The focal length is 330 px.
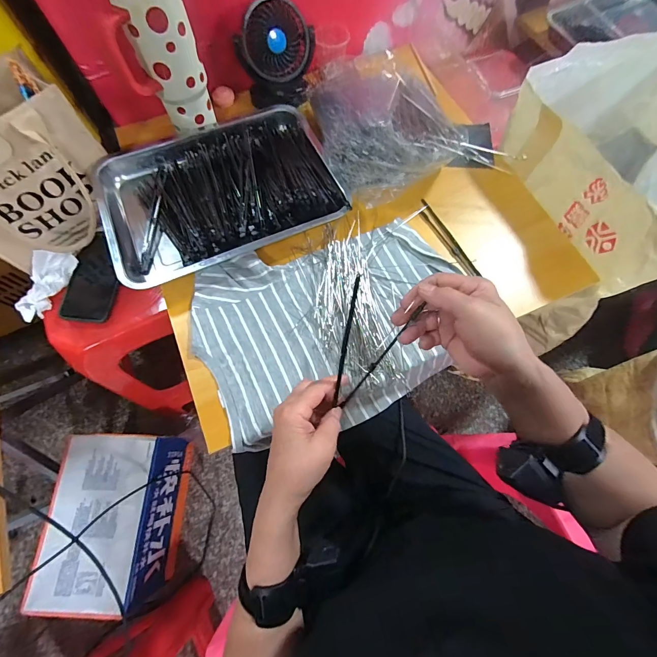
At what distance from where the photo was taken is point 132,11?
1.340ft

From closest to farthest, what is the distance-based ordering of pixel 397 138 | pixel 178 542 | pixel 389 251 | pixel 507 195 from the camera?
pixel 397 138 → pixel 389 251 → pixel 507 195 → pixel 178 542

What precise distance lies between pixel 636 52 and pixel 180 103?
0.70 meters

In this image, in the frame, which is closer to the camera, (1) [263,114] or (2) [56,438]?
(1) [263,114]

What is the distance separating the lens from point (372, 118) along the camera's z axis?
1.485 ft

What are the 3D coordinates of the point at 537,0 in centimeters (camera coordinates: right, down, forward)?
(47.9, -75.2, 76.2)

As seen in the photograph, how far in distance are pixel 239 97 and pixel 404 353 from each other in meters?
0.56

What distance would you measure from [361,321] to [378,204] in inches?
7.95

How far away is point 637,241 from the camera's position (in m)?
0.43

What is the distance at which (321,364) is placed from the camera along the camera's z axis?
0.44m

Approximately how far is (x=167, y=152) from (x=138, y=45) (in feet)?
0.46

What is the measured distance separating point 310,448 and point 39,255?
580 mm

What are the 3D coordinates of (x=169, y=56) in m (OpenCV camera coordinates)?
(-0.217, -0.371, 0.453)

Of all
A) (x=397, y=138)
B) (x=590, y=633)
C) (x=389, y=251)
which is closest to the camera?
(x=590, y=633)

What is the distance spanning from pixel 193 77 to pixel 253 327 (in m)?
0.38

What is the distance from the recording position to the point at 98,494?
0.72 m

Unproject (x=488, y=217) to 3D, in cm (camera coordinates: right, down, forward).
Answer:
(25.2, -17.5, 52.4)

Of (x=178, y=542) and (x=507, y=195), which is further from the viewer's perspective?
(x=178, y=542)

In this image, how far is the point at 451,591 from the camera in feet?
0.82

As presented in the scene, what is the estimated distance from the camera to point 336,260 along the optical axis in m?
0.49

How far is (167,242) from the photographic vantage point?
1.661ft

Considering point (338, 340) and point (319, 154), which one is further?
point (319, 154)

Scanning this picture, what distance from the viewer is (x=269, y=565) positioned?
308 mm
